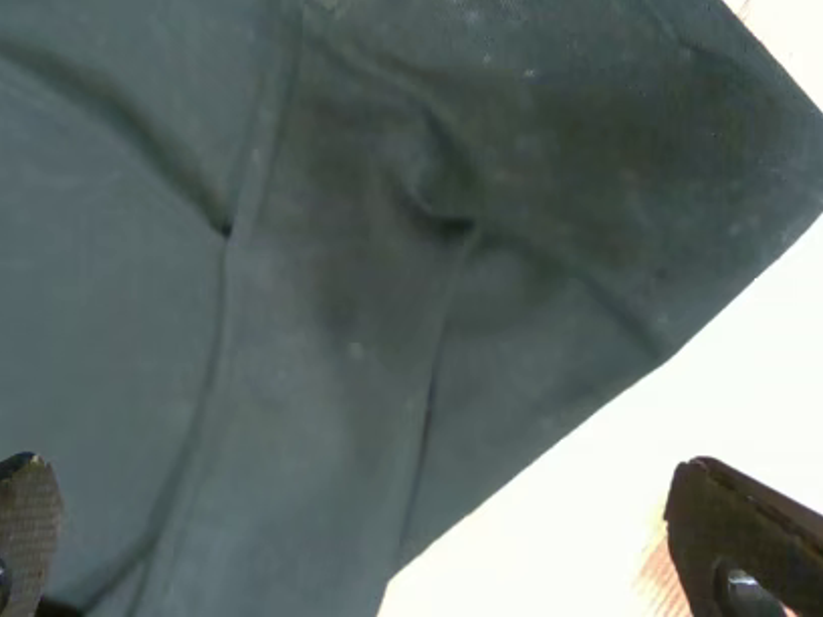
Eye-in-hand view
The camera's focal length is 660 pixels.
Would the tool's pointing direction hit within 1.8 centimeters of the black fabric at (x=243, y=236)? (yes/no)
no
How far is the black fabric in front of your fingers, counting only the gripper's forward direction (centimetres)?
13.5 centimeters
